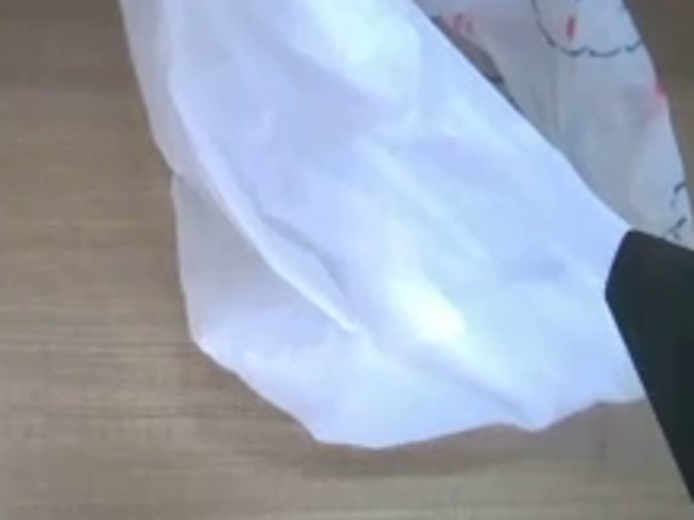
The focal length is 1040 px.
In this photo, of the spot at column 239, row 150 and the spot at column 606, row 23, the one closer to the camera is the spot at column 239, row 150.
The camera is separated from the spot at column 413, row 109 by 40.3 centimeters.
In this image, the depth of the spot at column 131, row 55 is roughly 50.1 centimeters.
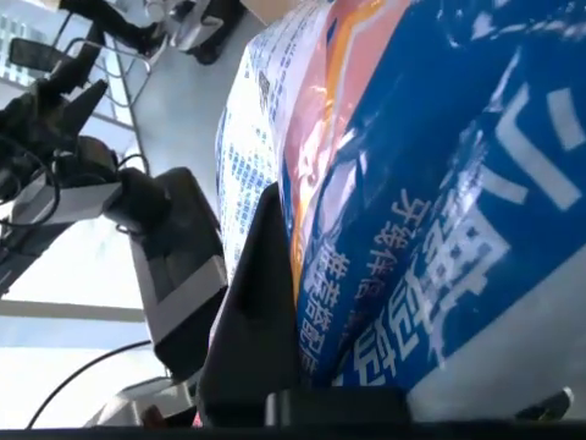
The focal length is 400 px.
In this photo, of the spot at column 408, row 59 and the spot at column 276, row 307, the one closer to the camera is the spot at column 408, row 59.
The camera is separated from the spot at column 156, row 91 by 289.5 centimeters.
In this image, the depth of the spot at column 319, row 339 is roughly 7.3 centimeters.
